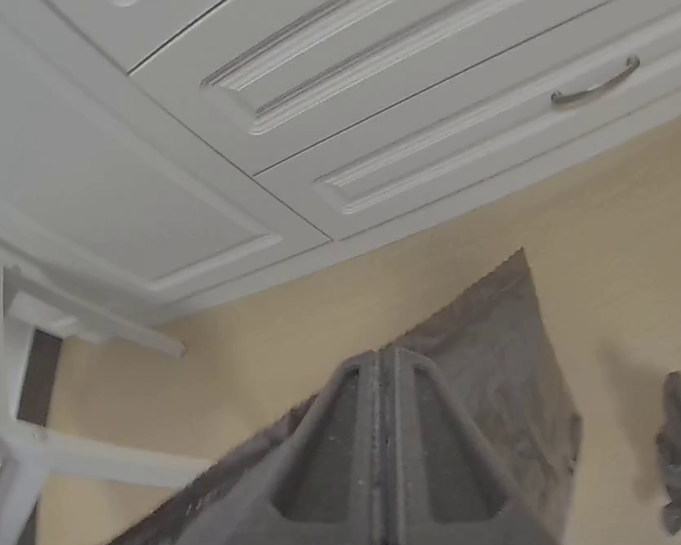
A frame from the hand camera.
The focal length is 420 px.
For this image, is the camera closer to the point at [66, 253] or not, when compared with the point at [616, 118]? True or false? false
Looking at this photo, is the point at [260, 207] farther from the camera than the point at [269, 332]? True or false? false
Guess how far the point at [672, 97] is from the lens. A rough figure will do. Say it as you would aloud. forty-one centimetres
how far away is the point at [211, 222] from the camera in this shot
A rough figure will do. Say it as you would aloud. fifty-seven centimetres
